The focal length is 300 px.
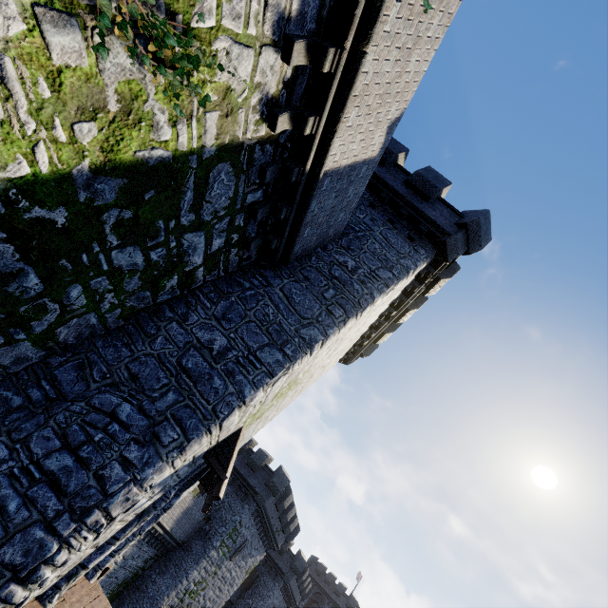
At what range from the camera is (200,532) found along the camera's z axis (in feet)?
81.1

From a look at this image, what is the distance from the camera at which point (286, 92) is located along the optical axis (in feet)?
16.6

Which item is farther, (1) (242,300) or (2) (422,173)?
(2) (422,173)

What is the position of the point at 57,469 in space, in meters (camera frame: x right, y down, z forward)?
(-3.75, 2.52, 4.63)

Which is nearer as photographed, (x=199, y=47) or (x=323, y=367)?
(x=199, y=47)

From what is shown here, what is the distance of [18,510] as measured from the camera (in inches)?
167

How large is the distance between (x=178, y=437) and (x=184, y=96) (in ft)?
18.1

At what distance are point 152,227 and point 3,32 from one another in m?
2.79

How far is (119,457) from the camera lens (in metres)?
5.10

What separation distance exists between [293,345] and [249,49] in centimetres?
558

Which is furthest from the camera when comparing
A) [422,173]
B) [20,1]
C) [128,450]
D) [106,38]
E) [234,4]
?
[422,173]

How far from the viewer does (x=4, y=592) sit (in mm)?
4051

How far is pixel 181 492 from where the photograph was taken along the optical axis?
10367mm

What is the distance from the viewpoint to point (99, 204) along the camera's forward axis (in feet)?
13.9

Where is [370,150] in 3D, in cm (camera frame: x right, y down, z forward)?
(164, -375, 742)

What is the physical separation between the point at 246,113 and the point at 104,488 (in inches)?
252

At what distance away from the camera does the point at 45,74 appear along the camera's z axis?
115 inches

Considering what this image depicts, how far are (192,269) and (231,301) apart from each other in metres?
1.29

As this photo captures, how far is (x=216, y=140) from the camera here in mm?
4785

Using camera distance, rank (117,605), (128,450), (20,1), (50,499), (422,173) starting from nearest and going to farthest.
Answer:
(20,1) < (50,499) < (128,450) < (422,173) < (117,605)

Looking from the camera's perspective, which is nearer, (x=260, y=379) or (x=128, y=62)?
(x=128, y=62)

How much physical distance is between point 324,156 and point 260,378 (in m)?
4.92

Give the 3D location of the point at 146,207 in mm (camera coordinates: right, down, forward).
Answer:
(-2487, -1525, 4809)
